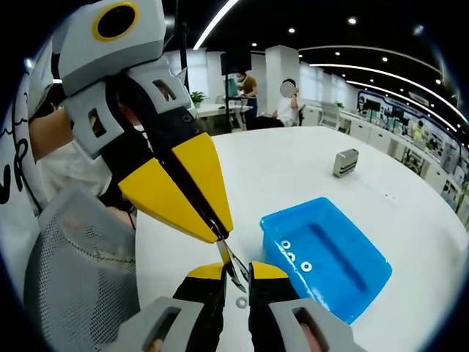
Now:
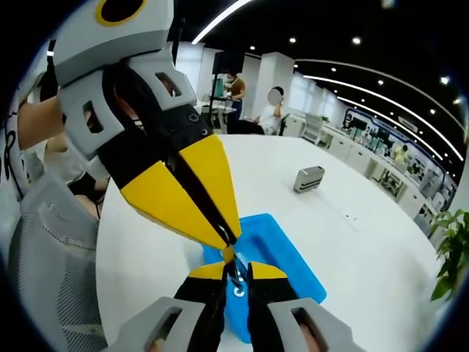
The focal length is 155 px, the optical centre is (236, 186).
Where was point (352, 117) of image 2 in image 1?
[365, 99]
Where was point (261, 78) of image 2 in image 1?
[269, 72]
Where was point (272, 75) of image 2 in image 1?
[280, 68]
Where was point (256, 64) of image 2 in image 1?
[262, 60]
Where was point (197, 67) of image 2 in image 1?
[204, 71]
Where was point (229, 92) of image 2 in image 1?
[242, 91]
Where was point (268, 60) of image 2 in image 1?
[273, 54]
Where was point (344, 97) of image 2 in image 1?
[353, 81]
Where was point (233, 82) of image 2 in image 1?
[244, 80]
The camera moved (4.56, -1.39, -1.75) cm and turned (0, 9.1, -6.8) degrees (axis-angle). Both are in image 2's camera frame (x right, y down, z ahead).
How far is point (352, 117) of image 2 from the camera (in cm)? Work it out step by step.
Match in image 1: (365, 99)
Lens distortion: too large to triangulate
Depth ≈ 351.3 cm
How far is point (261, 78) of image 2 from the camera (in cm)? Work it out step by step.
Match in image 1: (269, 72)
Lens distortion: too large to triangulate
Depth ≈ 320.2 cm
